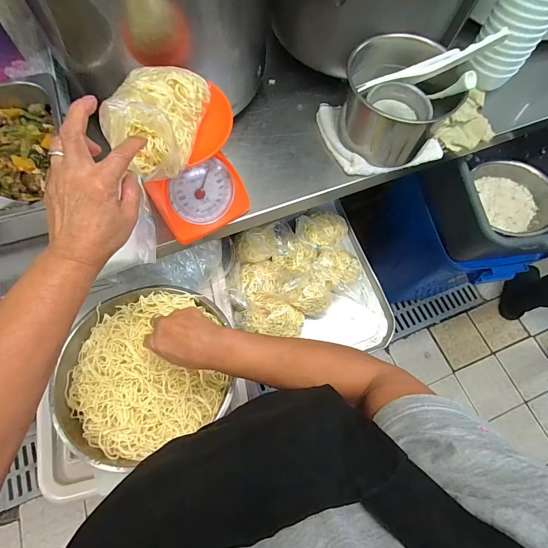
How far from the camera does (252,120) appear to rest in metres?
0.650

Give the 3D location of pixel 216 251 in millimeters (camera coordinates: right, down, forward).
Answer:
(-117, -46, 653)

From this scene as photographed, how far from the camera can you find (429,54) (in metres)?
0.537

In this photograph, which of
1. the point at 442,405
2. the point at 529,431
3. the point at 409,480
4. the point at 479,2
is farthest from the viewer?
the point at 529,431

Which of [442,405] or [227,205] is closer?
[442,405]

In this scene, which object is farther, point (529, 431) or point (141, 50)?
point (529, 431)

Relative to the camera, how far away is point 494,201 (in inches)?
33.89

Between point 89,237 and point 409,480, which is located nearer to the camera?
point 409,480

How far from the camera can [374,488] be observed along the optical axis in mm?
188

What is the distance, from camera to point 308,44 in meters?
0.677

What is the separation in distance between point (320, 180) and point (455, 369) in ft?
3.651

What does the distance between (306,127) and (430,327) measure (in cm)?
109.9

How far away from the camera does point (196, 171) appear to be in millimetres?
498

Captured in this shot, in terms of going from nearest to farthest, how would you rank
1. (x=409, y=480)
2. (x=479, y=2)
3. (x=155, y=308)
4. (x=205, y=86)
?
(x=409, y=480), (x=205, y=86), (x=155, y=308), (x=479, y=2)

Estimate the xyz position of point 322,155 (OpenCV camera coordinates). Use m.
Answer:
(0.094, -0.229, 0.624)

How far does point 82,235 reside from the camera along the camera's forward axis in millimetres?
302

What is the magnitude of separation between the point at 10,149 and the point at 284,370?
55.2 centimetres

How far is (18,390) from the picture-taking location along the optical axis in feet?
0.820

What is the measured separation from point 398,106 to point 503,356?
1.247m

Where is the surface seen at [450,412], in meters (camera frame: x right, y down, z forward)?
(0.148, 0.116, 0.270)

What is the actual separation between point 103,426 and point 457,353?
133.0 centimetres

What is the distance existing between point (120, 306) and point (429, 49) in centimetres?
68.7

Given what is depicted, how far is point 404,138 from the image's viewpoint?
59.7 cm
